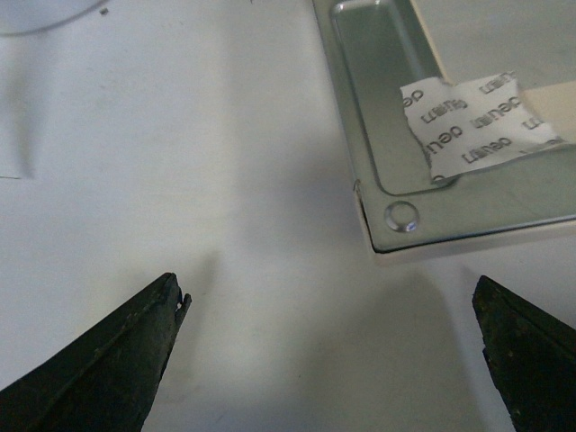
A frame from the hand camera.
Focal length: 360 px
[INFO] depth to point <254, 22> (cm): 18
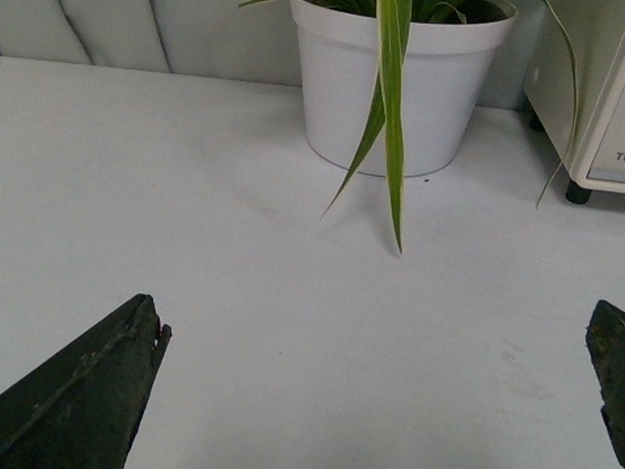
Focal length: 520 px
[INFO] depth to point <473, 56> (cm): 36
